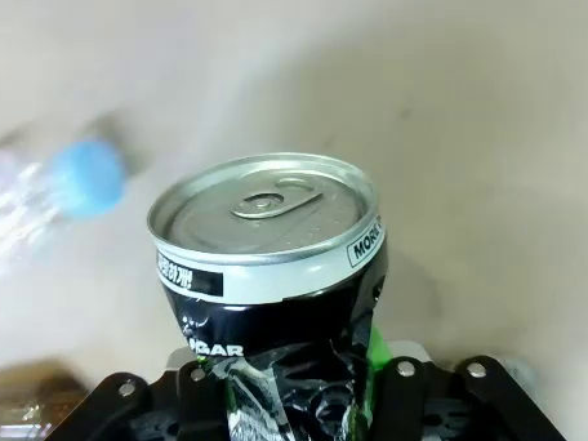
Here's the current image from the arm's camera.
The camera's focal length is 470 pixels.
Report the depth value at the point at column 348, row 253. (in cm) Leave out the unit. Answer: 10.3
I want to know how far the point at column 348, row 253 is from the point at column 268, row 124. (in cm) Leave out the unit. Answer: 10.5
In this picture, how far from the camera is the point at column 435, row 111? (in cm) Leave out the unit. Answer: 18.2
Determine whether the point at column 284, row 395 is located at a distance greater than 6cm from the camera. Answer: yes
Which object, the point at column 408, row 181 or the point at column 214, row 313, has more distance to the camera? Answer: point at column 408, row 181
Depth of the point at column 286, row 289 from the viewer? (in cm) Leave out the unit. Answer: 9.8
